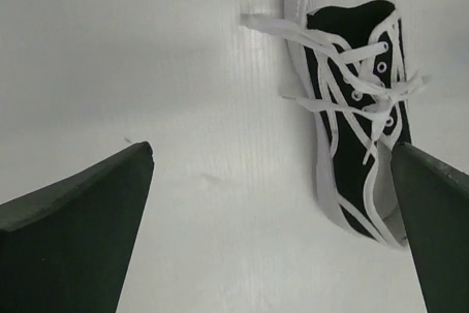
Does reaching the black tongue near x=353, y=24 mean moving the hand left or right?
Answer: Right, I think.
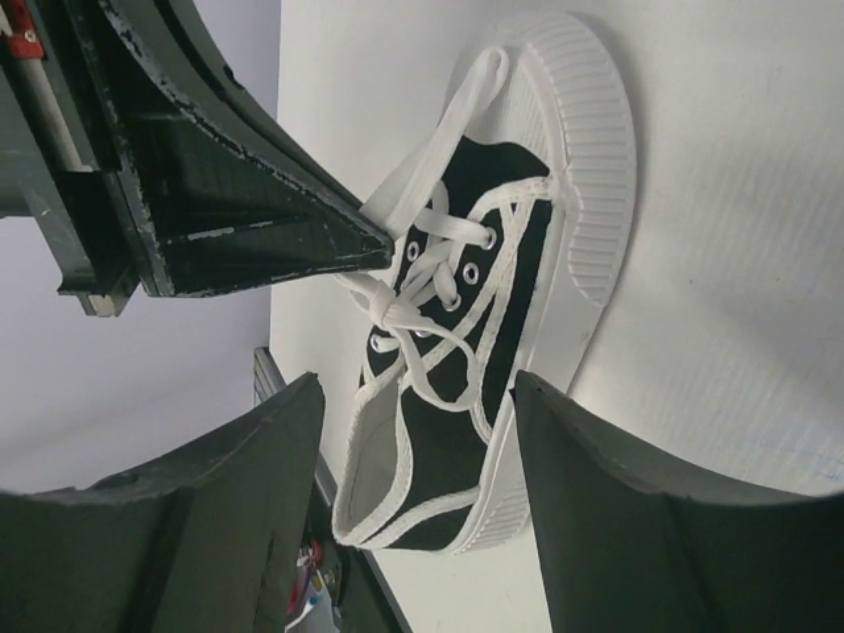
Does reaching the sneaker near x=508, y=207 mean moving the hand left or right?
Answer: Right, I think.
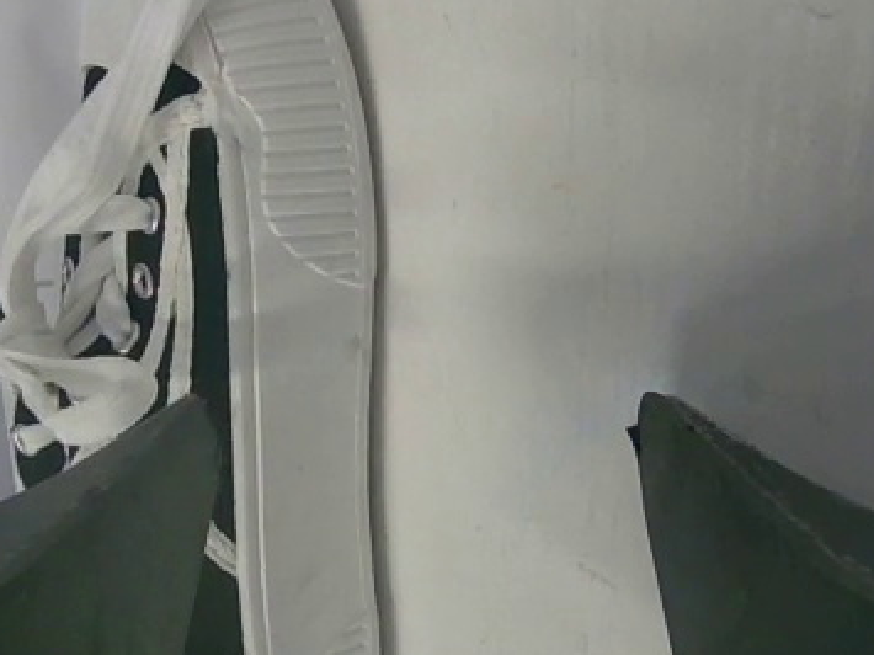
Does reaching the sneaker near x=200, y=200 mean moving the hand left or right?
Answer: Left, I think.
